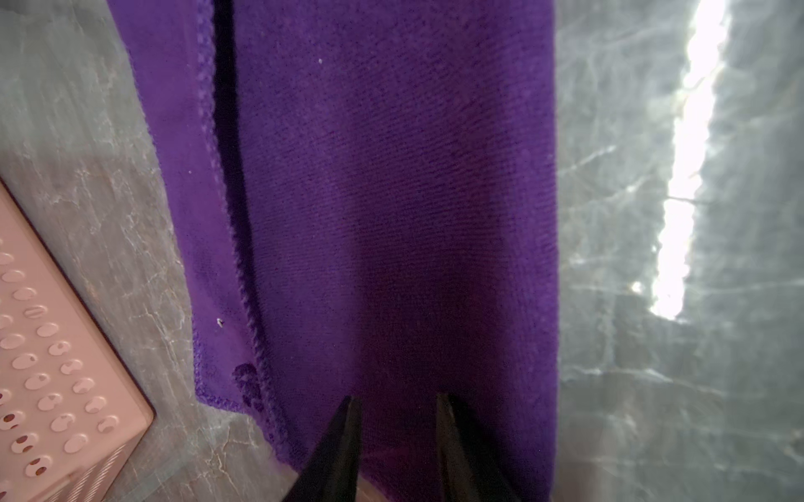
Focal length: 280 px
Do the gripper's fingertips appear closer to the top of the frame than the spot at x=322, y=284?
No.
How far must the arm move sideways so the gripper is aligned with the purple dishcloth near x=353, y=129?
Left: 1.4 cm.
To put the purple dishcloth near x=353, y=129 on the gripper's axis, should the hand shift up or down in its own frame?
Up.
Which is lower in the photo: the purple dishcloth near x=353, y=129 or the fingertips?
The fingertips.
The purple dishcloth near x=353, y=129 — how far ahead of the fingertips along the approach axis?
Approx. 2.5 cm.
